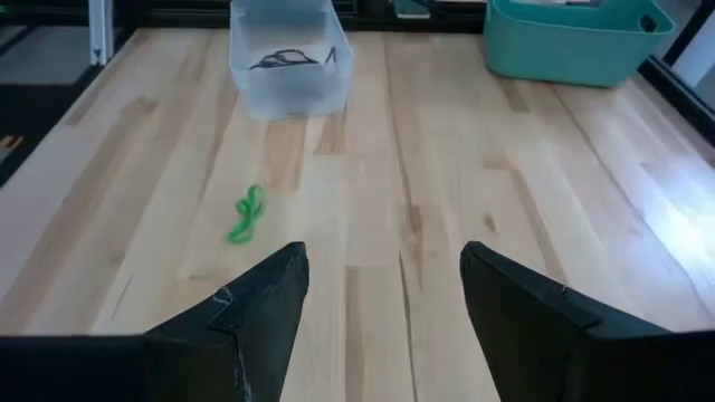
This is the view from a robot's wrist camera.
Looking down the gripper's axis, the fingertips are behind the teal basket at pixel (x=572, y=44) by 36.1 cm.
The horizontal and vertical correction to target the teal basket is 24.2 cm to the right and 7.5 cm up.
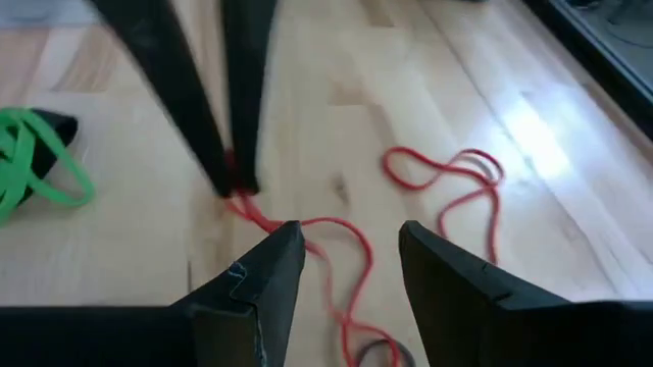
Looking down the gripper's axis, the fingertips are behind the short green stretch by 3.8 cm.
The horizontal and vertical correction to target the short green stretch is 14.4 cm to the left and 0.6 cm up.
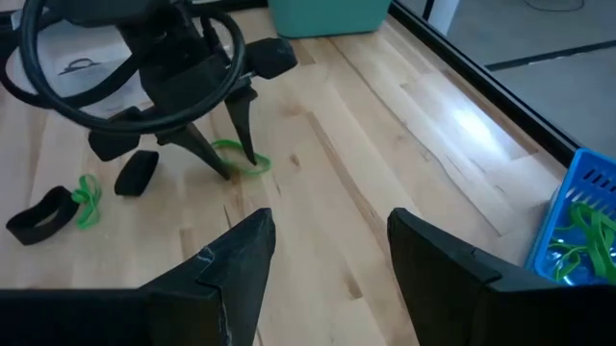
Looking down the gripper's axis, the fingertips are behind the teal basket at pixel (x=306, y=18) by 41.9 cm.
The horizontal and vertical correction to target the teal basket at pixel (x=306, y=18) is 1.2 cm to the left and 10.3 cm up.
